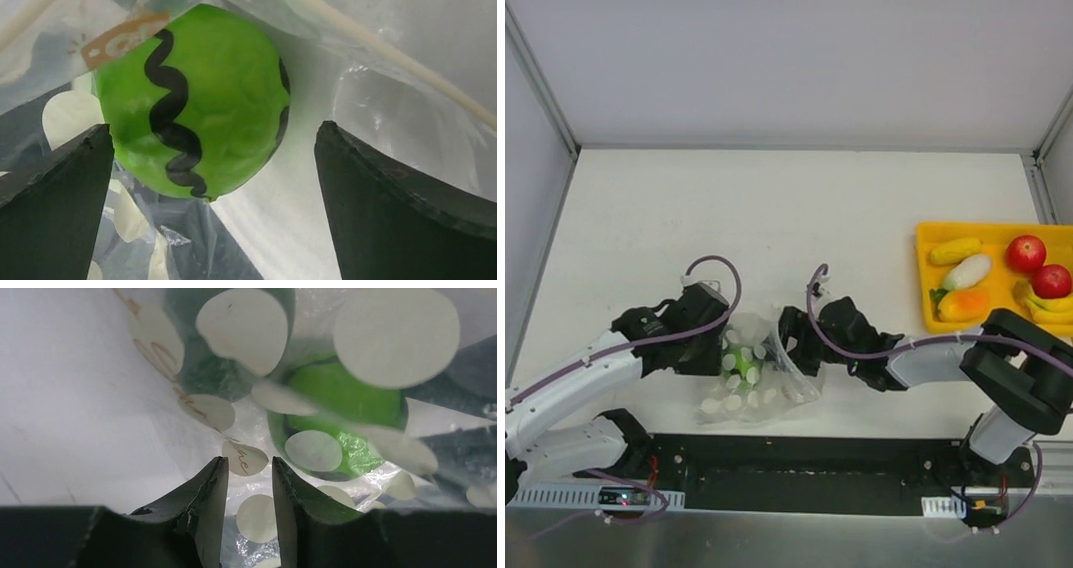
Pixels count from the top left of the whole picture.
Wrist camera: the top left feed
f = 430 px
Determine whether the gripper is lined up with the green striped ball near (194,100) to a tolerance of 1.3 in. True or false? true
